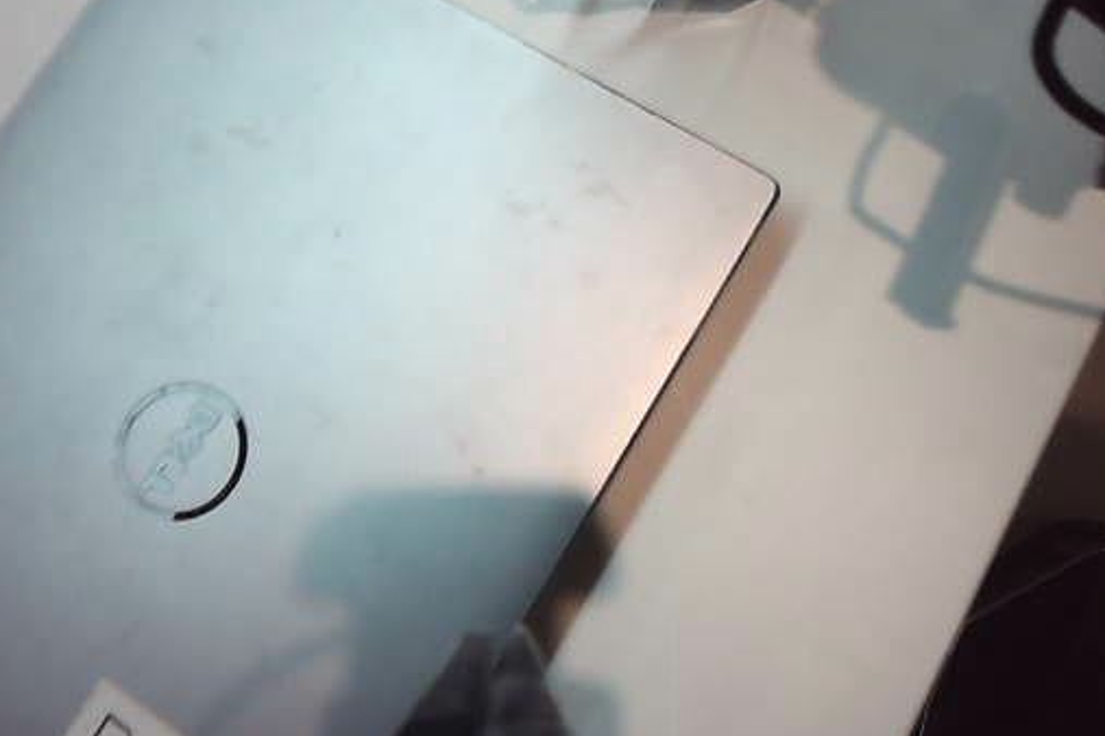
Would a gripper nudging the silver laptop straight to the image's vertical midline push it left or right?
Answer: right
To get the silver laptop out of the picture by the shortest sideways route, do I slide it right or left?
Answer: left
